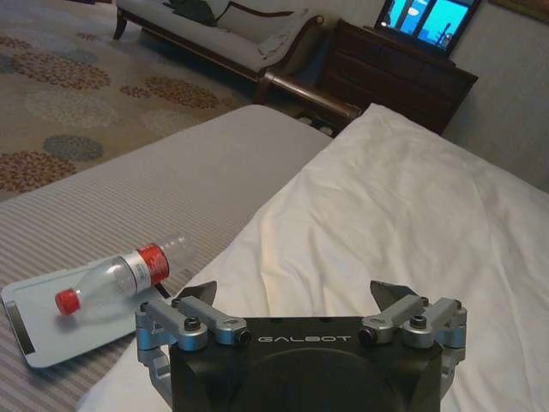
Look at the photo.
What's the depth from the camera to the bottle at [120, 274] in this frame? 47.6 centimeters
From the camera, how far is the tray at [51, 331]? 42.5 centimeters
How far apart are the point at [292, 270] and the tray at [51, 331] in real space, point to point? 31.9 centimeters
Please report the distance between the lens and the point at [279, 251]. 47.4 centimeters
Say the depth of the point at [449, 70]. 249.4 centimeters
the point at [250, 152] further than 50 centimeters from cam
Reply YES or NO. YES
